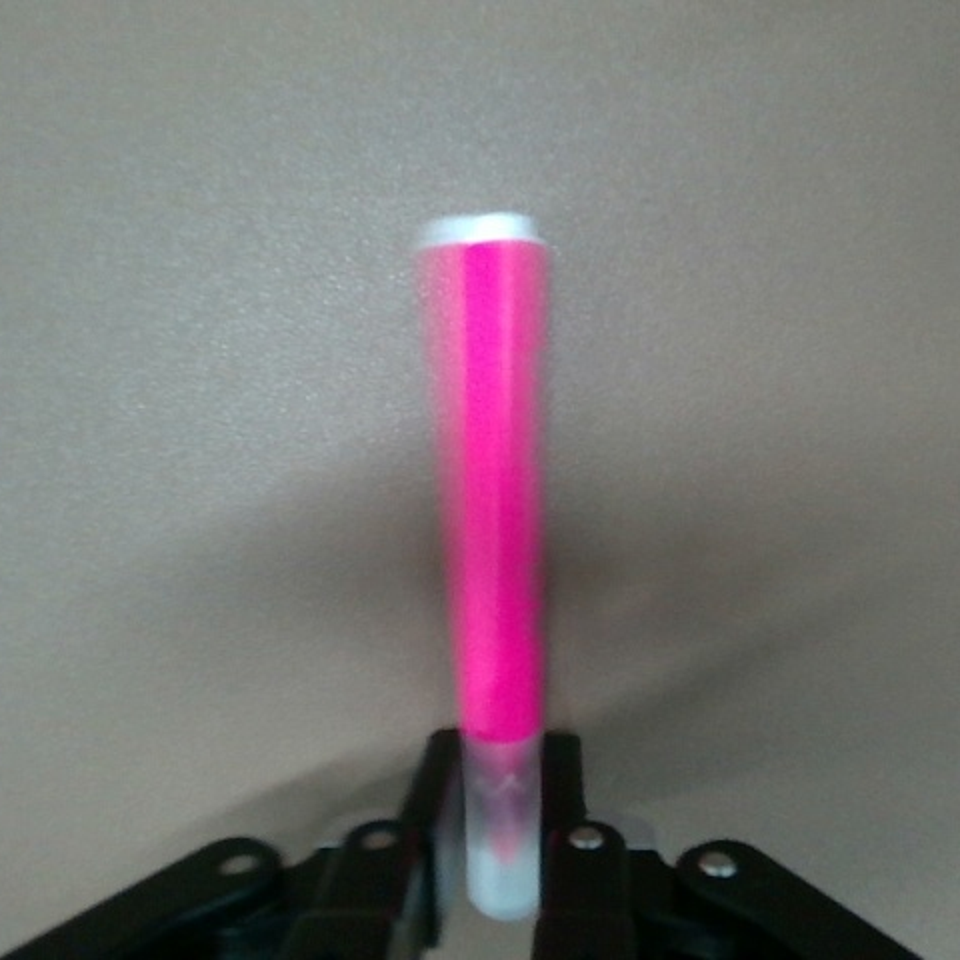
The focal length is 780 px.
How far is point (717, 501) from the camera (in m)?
0.144
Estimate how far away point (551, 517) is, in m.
0.141
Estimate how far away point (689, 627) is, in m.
0.146
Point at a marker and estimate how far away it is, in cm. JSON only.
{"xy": [481, 261], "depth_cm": 13.1}
